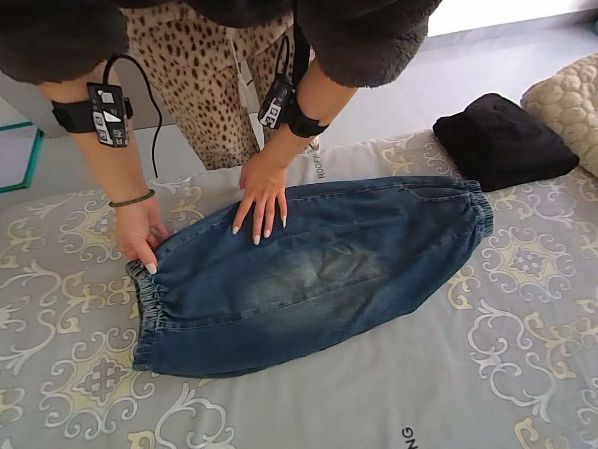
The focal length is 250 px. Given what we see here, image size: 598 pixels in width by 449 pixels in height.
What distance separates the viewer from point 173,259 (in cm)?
47.6

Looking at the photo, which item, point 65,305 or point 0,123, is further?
point 0,123

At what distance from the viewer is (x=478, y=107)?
0.545 metres

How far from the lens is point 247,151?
68.9cm

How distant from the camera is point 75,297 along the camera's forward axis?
45.1 cm

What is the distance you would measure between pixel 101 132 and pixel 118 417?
1.385ft

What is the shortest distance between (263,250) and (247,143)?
32.9 centimetres

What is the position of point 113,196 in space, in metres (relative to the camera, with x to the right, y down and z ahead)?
(-0.273, -0.041, 0.370)

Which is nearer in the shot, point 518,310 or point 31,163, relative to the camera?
point 518,310

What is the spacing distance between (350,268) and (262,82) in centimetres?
44.7

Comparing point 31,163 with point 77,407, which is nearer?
point 77,407

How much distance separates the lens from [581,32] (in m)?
1.560

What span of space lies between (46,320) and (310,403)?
0.471 meters

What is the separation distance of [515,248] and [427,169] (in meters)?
0.241

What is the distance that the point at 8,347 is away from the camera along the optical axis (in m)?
0.412

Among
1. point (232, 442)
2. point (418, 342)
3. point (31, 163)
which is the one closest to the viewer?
point (232, 442)

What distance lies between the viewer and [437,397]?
0.405m

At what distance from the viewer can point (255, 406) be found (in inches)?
15.79

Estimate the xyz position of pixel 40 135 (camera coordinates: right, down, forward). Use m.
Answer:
(-1.291, -0.444, 1.257)

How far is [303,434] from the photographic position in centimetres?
38.4

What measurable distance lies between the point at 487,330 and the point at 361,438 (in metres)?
0.286

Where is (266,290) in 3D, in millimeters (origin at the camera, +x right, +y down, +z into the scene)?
(-59, 121, 457)

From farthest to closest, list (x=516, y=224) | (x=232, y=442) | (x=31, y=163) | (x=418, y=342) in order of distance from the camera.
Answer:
1. (x=31, y=163)
2. (x=516, y=224)
3. (x=418, y=342)
4. (x=232, y=442)
